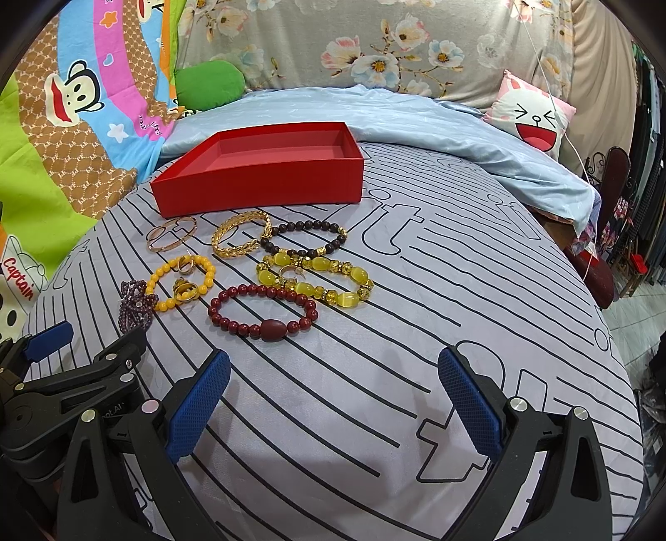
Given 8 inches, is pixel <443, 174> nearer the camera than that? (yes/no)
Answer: no
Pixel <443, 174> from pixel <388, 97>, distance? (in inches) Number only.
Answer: 31.3
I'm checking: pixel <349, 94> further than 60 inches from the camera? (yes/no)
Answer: no
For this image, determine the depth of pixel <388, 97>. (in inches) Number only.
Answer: 34.2
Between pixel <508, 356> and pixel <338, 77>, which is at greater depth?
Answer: pixel <338, 77>
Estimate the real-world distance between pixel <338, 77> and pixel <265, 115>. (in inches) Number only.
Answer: 26.7
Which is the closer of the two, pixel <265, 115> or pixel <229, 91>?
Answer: pixel <265, 115>
